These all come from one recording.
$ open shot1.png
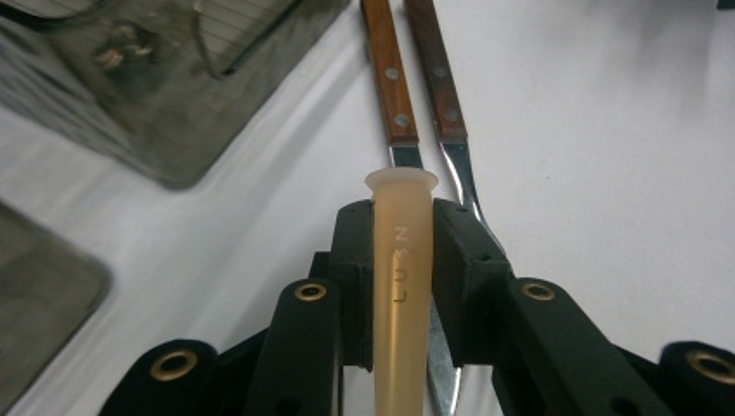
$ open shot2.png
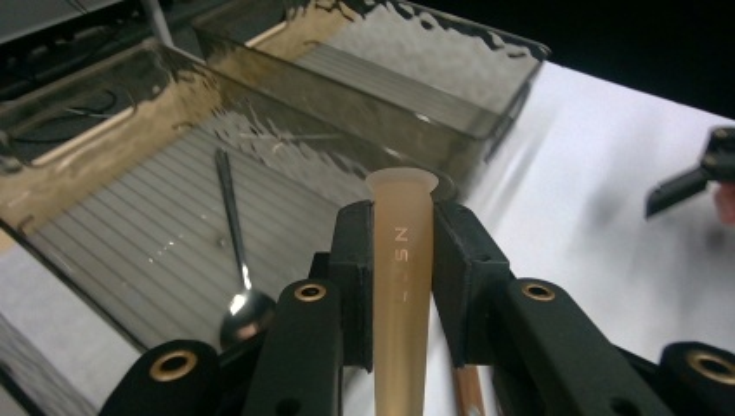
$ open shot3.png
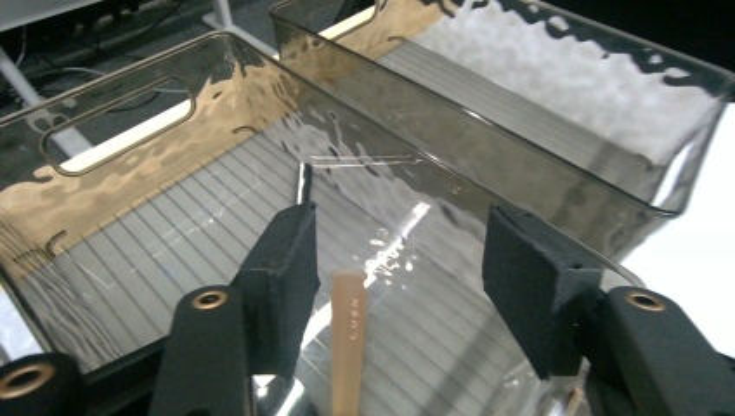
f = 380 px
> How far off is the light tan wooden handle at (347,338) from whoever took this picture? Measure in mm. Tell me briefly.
I'd say 180 mm.
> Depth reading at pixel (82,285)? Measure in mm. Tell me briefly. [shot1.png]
The camera is 118 mm from pixel (82,285).
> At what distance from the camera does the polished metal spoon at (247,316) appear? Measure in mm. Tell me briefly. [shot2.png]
Approximately 230 mm.
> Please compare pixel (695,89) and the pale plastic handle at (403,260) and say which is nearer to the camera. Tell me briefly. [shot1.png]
I'd say the pale plastic handle at (403,260).
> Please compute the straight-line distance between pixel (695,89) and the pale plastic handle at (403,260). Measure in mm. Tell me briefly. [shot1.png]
Just about 215 mm.
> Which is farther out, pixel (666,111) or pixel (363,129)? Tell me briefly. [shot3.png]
That's pixel (666,111).
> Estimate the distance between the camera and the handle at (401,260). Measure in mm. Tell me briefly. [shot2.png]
89 mm from the camera.
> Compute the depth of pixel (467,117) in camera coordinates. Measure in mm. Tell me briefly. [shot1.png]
Depth: 180 mm.
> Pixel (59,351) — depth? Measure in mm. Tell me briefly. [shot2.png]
Roughly 212 mm from the viewpoint.
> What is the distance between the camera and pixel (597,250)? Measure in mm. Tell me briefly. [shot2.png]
277 mm from the camera.
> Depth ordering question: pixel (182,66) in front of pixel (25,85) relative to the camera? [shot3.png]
Yes
